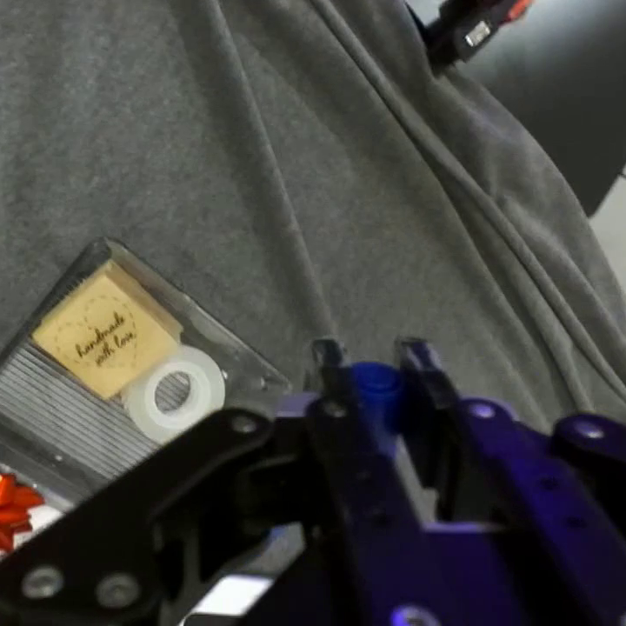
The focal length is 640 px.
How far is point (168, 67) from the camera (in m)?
0.336
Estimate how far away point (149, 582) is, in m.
0.084
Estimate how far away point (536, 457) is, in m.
0.105
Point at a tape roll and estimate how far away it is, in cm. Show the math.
Pixel: (162, 424)
Endpoints: (137, 425), (216, 364)
Size in the image = √((216 - 137)² + (425 - 364)²) = 100 px
Real size ≈ 5.3 cm
Depth = focal length · real size / size in the image = 640 · 5.3 / 100 = 33.9 cm
